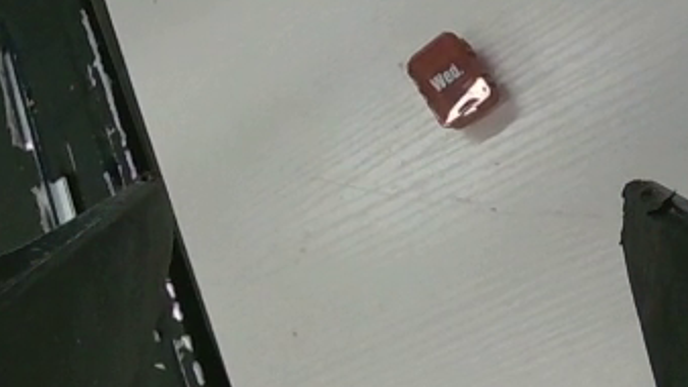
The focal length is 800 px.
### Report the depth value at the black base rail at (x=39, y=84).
Roughly 48.2 cm.

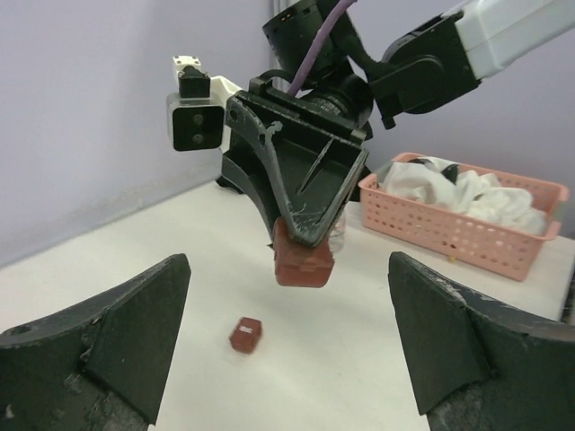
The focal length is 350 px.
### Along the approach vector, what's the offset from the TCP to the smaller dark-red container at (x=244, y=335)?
Close to 7.1 cm.

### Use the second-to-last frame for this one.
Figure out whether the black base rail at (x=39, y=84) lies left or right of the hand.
Easy: left.

